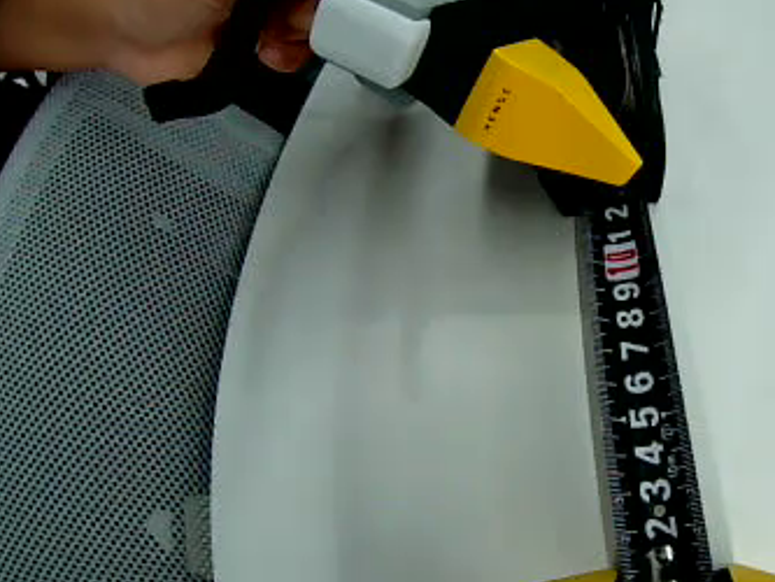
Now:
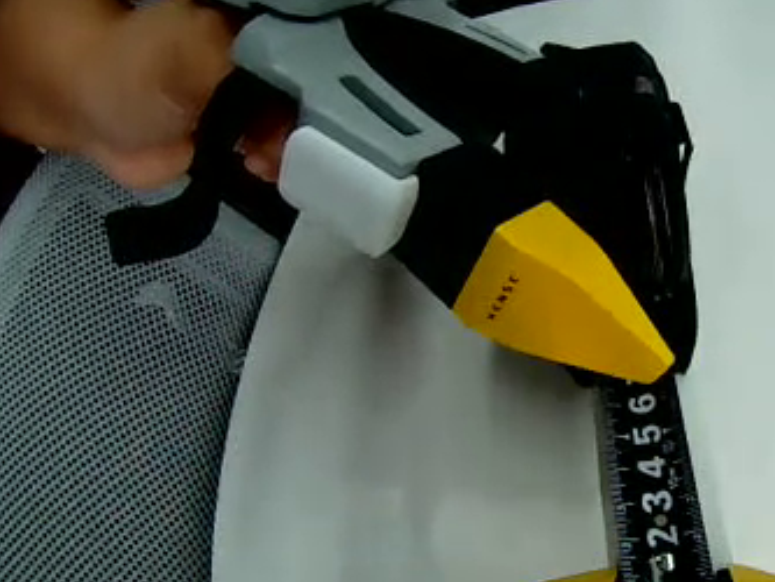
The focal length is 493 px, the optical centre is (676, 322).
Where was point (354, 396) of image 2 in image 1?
[354, 251]
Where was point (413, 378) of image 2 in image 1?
[409, 228]
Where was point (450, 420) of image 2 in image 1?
[442, 259]
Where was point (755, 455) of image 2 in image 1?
[719, 276]
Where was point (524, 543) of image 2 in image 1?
[506, 360]
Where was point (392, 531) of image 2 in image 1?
[384, 364]
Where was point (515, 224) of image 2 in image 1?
[509, 49]
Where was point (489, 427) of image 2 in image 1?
[478, 261]
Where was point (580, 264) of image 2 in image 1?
[561, 86]
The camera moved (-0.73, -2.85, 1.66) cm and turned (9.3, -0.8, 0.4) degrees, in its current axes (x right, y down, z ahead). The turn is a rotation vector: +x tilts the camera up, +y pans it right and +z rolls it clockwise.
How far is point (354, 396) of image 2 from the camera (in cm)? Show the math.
In image 1: (354, 251)
Lens distortion: too large to triangulate
Depth ≈ 15.8 cm
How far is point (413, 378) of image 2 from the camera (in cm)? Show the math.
In image 1: (409, 228)
Lens distortion: too large to triangulate
Depth ≈ 16.1 cm
